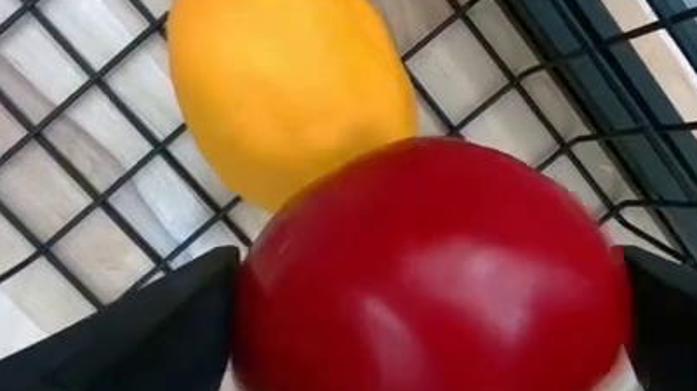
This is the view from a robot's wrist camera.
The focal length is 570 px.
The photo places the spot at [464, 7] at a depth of 7 inches.
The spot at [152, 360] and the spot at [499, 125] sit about 6 inches from each other.
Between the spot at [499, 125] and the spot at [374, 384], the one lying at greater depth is the spot at [499, 125].
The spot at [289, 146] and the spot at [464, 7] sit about 3 inches from each other.
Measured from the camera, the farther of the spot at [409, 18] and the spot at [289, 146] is the spot at [409, 18].
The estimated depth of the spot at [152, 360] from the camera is 3 inches.
